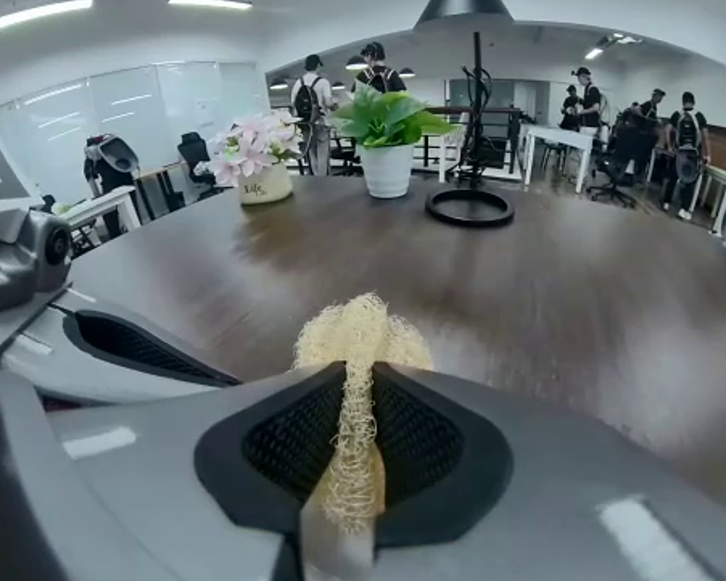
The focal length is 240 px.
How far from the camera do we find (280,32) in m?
2.556

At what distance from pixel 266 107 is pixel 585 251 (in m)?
5.228

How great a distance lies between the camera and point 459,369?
0.500 feet

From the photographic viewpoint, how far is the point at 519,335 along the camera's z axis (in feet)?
0.539

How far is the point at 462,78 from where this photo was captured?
8.556 ft

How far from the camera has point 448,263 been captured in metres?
0.246

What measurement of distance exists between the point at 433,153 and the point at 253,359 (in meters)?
3.723

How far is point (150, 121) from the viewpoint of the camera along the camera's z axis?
2265 mm

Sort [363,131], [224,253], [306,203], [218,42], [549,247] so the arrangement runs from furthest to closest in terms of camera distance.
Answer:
1. [218,42]
2. [306,203]
3. [363,131]
4. [224,253]
5. [549,247]

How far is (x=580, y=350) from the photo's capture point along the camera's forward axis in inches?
5.64

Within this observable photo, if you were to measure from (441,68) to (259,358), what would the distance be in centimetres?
427.9

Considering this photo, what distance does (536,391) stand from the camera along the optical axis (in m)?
0.130

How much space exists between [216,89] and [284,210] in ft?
14.705

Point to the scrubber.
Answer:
[354, 324]

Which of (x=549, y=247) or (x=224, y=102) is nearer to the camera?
(x=549, y=247)

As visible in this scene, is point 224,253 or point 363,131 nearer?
point 224,253

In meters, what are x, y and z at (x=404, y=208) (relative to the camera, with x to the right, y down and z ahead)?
(0.068, -0.132, 0.376)

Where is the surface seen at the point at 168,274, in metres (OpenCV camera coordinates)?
(-0.254, -0.012, 0.271)
